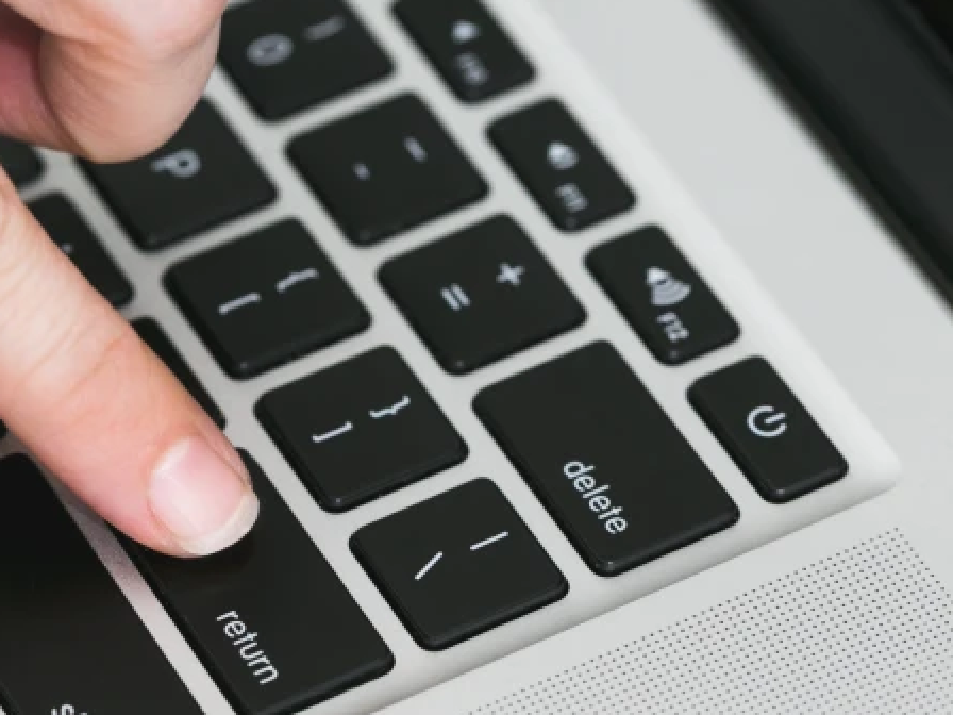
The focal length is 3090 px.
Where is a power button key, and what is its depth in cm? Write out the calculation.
Position in the image: (768, 430)
Endpoints: (711, 375), (822, 486)
Apparent span = √((822 - 711)² + (486 - 375)²) = 157 px
Real span ≈ 1.8 cm
Distance = focal length · real span / apparent span = 3090 · 1.8 / 157 = 35.4 cm
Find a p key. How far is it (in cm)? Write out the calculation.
Position in the image: (184, 184)
Endpoints: (109, 207), (256, 162)
Apparent span = √((256 - 109)² + (207 - 162)²) = 154 px
Real span ≈ 1.9 cm
Distance = focal length · real span / apparent span = 3090 · 1.9 / 154 = 38.1 cm
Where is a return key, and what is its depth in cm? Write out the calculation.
Position in the image: (269, 616)
Endpoints: (128, 545), (349, 688)
Apparent span = √((349 - 128)² + (688 - 545)²) = 263 px
Real span ≈ 2.9 cm
Distance = focal length · real span / apparent span = 3090 · 2.9 / 263 = 34.1 cm
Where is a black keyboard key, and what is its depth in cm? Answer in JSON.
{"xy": [47, 630], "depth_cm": 34.2}
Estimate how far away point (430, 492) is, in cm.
35.0
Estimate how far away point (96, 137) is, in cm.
35.1
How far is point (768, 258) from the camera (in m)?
0.366
